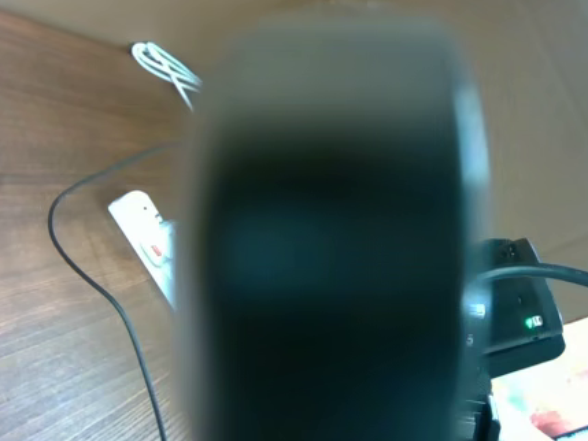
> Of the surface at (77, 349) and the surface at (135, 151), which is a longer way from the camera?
the surface at (135, 151)
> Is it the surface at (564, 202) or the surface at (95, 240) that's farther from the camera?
the surface at (564, 202)
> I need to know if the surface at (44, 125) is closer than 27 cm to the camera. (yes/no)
no
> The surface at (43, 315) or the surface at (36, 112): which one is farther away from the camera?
the surface at (36, 112)
